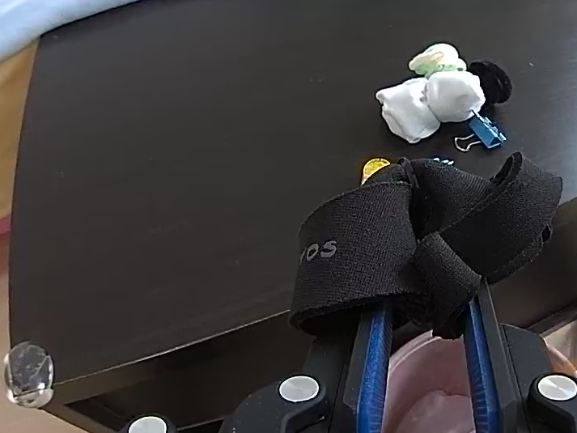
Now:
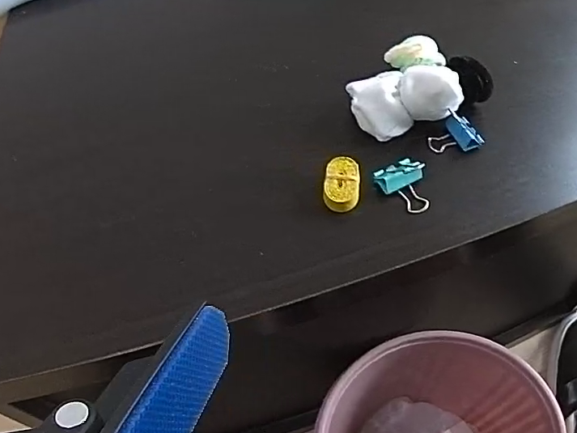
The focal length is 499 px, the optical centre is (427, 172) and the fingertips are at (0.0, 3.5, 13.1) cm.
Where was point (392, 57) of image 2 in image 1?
[417, 64]
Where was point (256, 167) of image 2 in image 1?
[297, 172]
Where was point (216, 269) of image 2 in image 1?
[263, 268]
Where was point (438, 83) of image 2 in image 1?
[461, 87]
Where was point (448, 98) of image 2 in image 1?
[471, 100]
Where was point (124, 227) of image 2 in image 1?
[173, 234]
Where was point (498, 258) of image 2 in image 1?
[524, 251]
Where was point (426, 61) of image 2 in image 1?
[449, 67]
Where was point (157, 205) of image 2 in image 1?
[204, 212]
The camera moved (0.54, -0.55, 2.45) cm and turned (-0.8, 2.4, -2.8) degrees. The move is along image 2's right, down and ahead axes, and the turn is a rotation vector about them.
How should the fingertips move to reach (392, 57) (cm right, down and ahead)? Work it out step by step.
In image 1: (417, 64)
Lens distortion: small
With the camera's turn undone = (417, 64) rotated by (0.8, -2.4, 2.8) degrees = (401, 56)
Disparity in x = 401 - 392 = 9 px, too small to triangulate
Estimated depth ≈ 34.0 cm
Right of the camera ≈ -2.4 cm
Down from the camera ≈ -8.0 cm
From the fingertips = (right, down, depth) - fingertips = (-2.4, -8.0, 34.0) - (0.0, 3.5, 13.1) = (-2.4, -11.5, 20.9) cm
Between the fingers? no
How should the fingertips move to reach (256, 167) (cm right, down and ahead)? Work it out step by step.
In image 1: (297, 172)
Lens distortion: too large to triangulate
Estimated depth ≈ 28.8 cm
Right of the camera ≈ -10.2 cm
Down from the camera ≈ -0.3 cm
From the fingertips = (right, down, depth) - fingertips = (-10.2, -0.3, 28.8) - (0.0, 3.5, 13.1) = (-10.2, -3.8, 15.7) cm
Between the fingers? no
